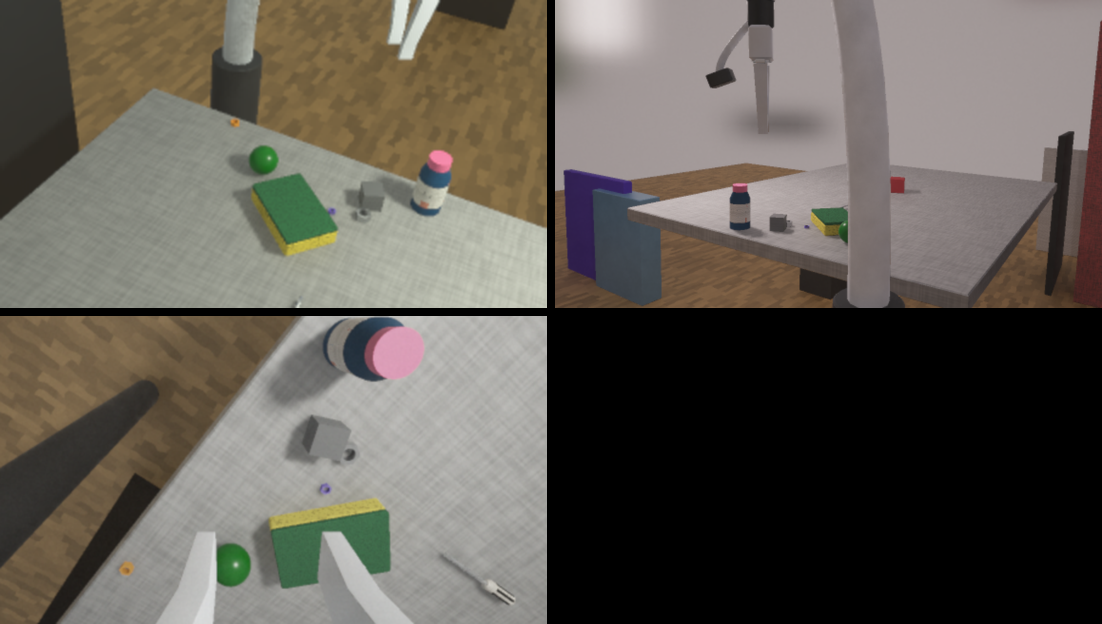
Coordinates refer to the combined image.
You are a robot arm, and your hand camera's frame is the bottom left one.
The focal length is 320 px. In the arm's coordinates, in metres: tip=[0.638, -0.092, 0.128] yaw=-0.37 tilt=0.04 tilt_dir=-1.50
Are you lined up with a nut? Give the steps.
Nut: at (351, 455)
Where the gripper would land: (243, 404)
Gap right in the picture ~ 0.105 m
Gap up in the picture ~ -0.048 m
Picture right, in the arm's axes = (cos(yaw), sin(yaw)) = (cos(-0.37), sin(-0.37)) = (0.932, -0.362)
Picture up, in the arm's axes = (-sin(yaw), cos(yaw)) = (0.362, 0.932)
Move = gap right * picture right + gap up * picture up = 0.105 * (0.932, -0.362) + (-0.048) * (0.362, 0.932) = (0.080, -0.083) m
Target = tip + move = (0.638, -0.092) + (0.080, -0.083) = (0.718, -0.175) m
Distance to move = sqrt(0.080**2 + (-0.083)**2) = 0.115 m
Lined up (within 0.02 m)? 0.115 >= 0.02, so no
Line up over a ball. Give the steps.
Ball: at (232, 564)
Where the gripper would land: (243, 404)
Gap right in the picture ~ -0.011 m
Gap up in the picture ~ -0.149 m
Picture right, in the arm's axes = (cos(yaw), sin(yaw)) = (cos(-0.37), sin(-0.37)) = (0.932, -0.362)
Picture up, in the arm's axes = (-sin(yaw), cos(yaw)) = (0.362, 0.932)
Move = gap right * picture right + gap up * picture up = -0.011 * (0.932, -0.362) + (-0.149) * (0.362, 0.932) = (-0.064, -0.135) m
Target = tip + move = (0.638, -0.092) + (-0.064, -0.135) = (0.574, -0.227) m
Distance to move = sqrt((-0.064)**2 + (-0.135)**2) = 0.149 m
Lined up to begin with (within 0.02 m)? 0.149 >= 0.02, so no
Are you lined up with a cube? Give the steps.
Cube: at (326, 438)
Where the gripper would land: (243, 404)
Gap right in the picture ~ 0.070 m
Gap up in the picture ~ -0.022 m
Picture right, in the arm's axes = (cos(yaw), sin(yaw)) = (cos(-0.37), sin(-0.37)) = (0.932, -0.362)
Picture up, in the arm's axes = (-sin(yaw), cos(yaw)) = (0.362, 0.932)
Move = gap right * picture right + gap up * picture up = 0.070 * (0.932, -0.362) + (-0.022) * (0.362, 0.932) = (0.057, -0.046) m
Target = tip + move = (0.638, -0.092) + (0.057, -0.046) = (0.695, -0.138) m
Distance to move = sqrt(0.057**2 + (-0.046)**2) = 0.073 m
Lined up (within 0.02 m)? 0.073 >= 0.02, so no
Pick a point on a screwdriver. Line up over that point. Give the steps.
Screwdriver: at (486, 583)
Where the gripper would land: (243, 404)
Gap right in the picture ~ 0.276 m
Gap up in the picture ~ -0.203 m
Picture right, in the arm's axes = (cos(yaw), sin(yaw)) = (cos(-0.37), sin(-0.37)) = (0.932, -0.362)
Picture up, in the arm's axes = (-sin(yaw), cos(yaw)) = (0.362, 0.932)
Move = gap right * picture right + gap up * picture up = 0.276 * (0.932, -0.362) + (-0.203) * (0.362, 0.932) = (0.184, -0.289) m
Target = tip + move = (0.638, -0.092) + (0.184, -0.289) = (0.822, -0.381) m
Distance to move = sqrt(0.184**2 + (-0.289)**2) = 0.343 m
Lined up to begin with (within 0.02 m)? 0.343 >= 0.02, so no
